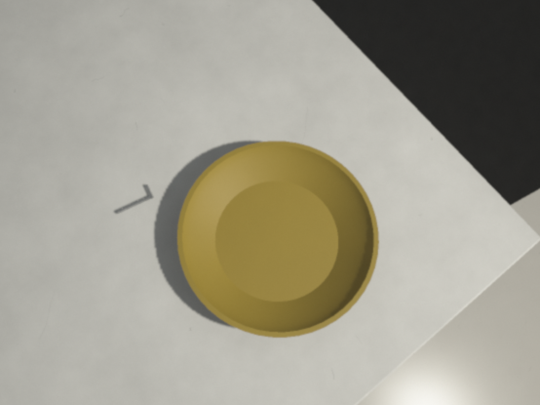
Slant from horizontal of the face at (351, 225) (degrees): 35
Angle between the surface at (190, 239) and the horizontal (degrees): 41
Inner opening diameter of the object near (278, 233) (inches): 7.0
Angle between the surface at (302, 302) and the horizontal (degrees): 32
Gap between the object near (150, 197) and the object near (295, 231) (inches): 1.7
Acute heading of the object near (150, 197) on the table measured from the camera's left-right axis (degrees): 27
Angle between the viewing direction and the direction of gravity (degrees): 18
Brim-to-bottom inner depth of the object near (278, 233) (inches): 0.9
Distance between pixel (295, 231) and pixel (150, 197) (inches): 5.8
